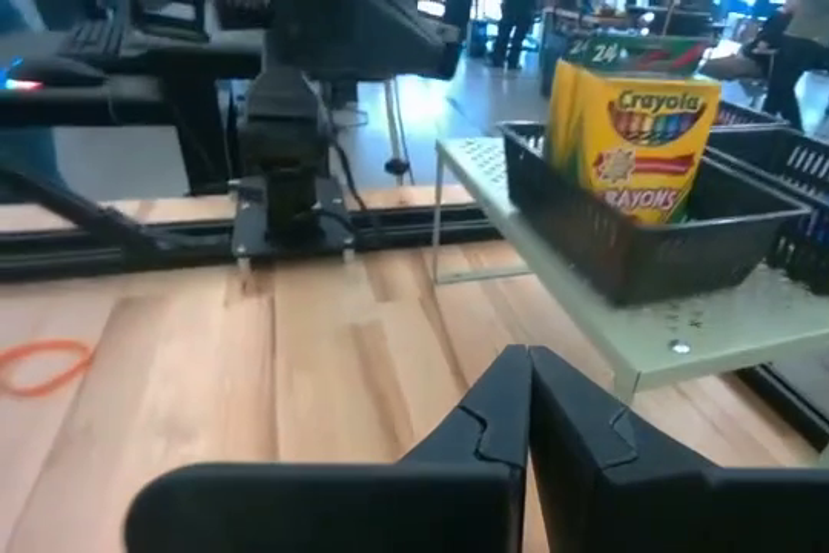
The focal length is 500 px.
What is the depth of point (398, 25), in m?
0.23
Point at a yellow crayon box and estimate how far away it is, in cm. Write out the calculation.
Pixel: (633, 120)
Opposite edges: (547, 133), (701, 155)
Size in pixels = sqrt((701 - 547)^2 + (155 - 133)^2) = 156 px
Physical size ≈ 8.7 cm
Depth = focal length * physical size / size in pixels = 500 * 8.7 / 156 = 27.9 cm
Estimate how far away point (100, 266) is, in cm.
48.3
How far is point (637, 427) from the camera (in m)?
0.07
